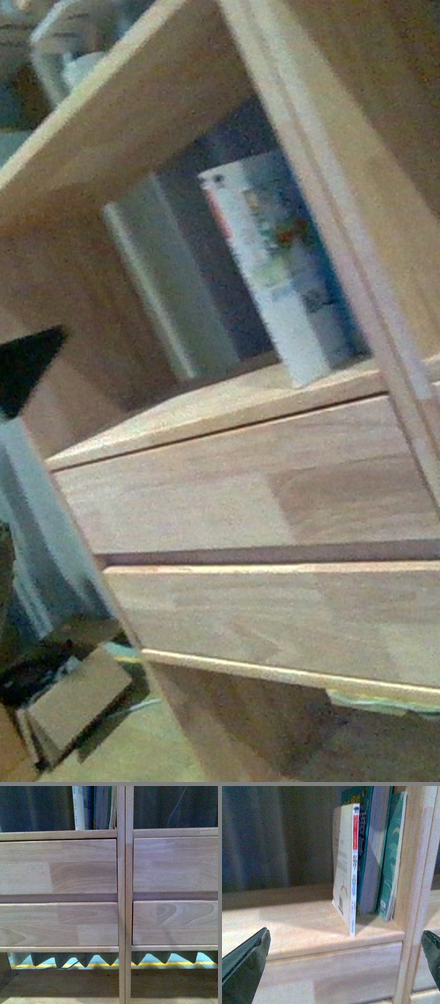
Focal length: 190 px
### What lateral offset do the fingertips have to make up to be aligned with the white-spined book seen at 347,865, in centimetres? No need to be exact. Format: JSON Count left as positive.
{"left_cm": -2}

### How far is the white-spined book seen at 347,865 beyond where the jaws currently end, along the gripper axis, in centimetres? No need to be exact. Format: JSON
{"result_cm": 20}

